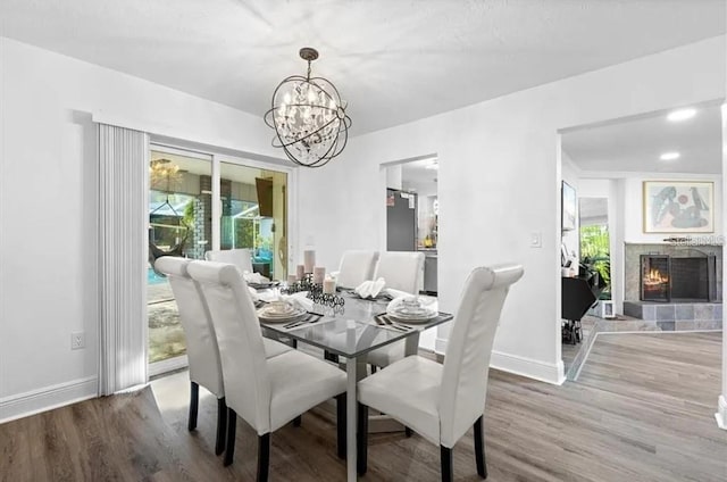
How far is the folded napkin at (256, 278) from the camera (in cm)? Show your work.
Opposite edges: (242, 276), (271, 281)
Actual size ≈ 24.7 cm
Size in pixels = √((271 - 242)² + (281 - 276)²) = 29 px
Focal length ≈ 340 px
Depth = focal length · actual size / size in pixels = 340 · 24.7 / 29 = 289.6 cm
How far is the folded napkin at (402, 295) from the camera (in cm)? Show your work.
Opposite edges: (386, 305), (438, 304)
Actual size ≈ 30.9 cm
Size in pixels = √((438 - 386)² + (305 - 304)²) = 52 px
Depth = focal length · actual size / size in pixels = 340 · 30.9 / 52 = 202.0 cm
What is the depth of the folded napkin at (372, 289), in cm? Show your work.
Opposite edges: (354, 292), (385, 286)
Actual size ≈ 21.8 cm
Size in pixels = √((385 - 354)² + (292 - 286)²) = 32 px
Depth = focal length · actual size / size in pixels = 340 · 21.8 / 32 = 231.6 cm
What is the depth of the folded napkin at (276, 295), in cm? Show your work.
Opposite edges: (257, 294), (313, 304)
Actual size ≈ 35.5 cm
Size in pixels = √((313 - 257)² + (304 - 294)²) = 57 px
Depth = focal length · actual size / size in pixels = 340 · 35.5 / 57 = 211.8 cm
